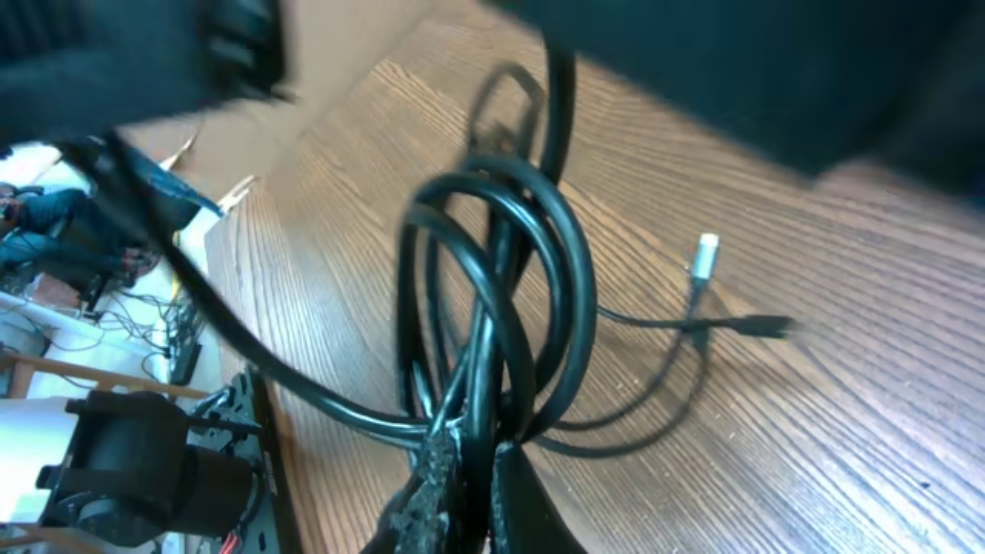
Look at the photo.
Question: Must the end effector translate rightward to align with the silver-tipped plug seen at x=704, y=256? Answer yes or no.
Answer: yes

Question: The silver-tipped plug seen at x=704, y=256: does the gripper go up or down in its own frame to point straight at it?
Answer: Down.

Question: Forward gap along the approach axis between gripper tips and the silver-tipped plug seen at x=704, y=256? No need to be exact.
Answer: Approx. 25 centimetres.

